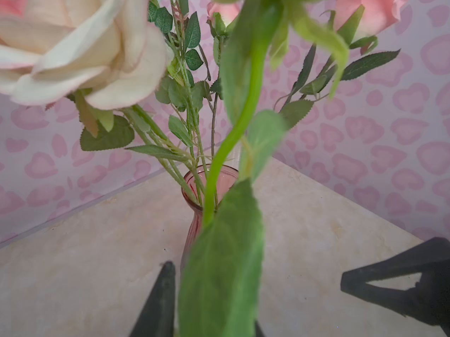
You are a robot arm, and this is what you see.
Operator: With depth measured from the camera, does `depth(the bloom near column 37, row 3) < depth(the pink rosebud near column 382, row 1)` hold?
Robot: yes
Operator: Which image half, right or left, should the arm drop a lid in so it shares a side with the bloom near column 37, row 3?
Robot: left
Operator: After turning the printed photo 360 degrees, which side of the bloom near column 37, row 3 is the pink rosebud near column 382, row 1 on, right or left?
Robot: right
